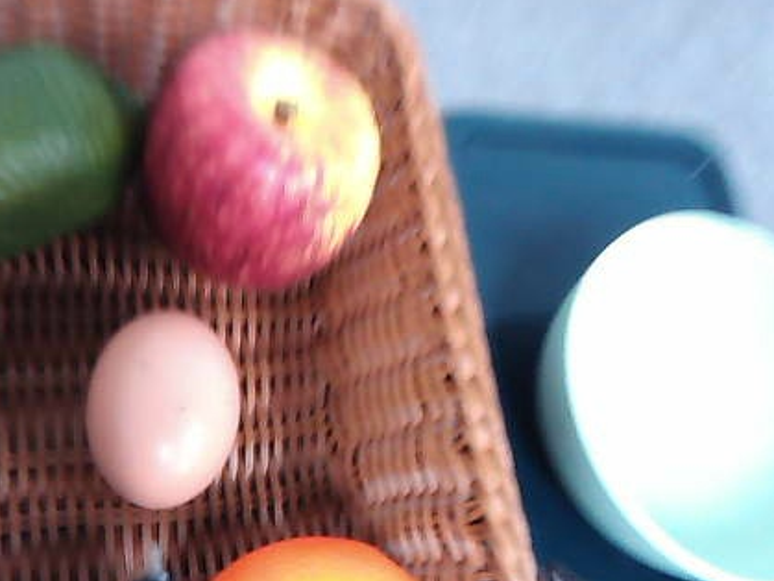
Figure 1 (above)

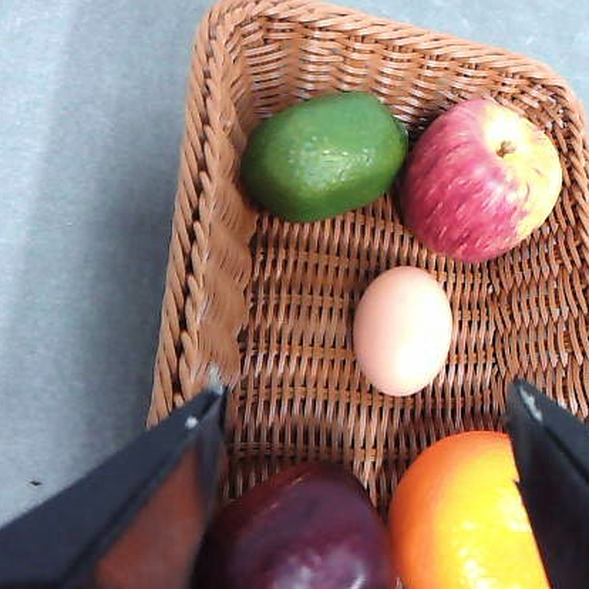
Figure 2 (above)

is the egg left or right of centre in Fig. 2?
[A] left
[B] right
[B]
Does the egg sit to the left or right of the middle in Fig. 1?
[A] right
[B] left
[B]
